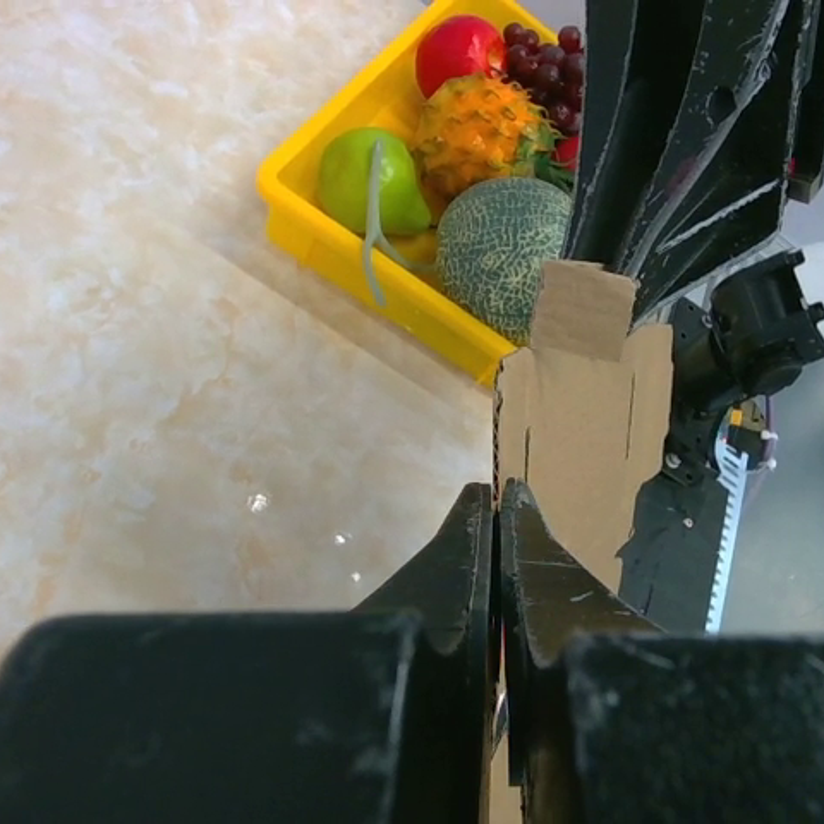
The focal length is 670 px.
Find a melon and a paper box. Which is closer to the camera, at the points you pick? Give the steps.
Melon: pixel (503, 227), depth ≈ 42.6 cm
Paper box: pixel (582, 395), depth ≈ 18.2 cm
Depths: 18.2 < 42.6
Closer to the camera: paper box
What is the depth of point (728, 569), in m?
0.54
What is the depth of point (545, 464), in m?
0.18
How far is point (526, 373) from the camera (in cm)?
16.9
